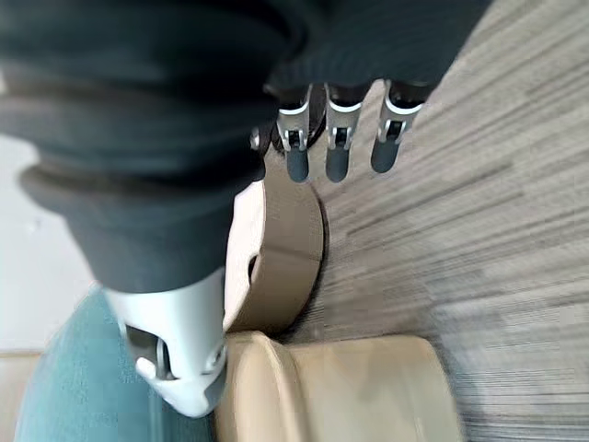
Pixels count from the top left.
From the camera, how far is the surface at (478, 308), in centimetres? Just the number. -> 56.8
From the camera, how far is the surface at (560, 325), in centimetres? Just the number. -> 48.2
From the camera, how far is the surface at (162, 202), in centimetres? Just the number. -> 4.8
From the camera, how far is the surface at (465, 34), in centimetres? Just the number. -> 6.8
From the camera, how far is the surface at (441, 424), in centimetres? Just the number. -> 45.9
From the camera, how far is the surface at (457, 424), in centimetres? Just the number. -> 49.5
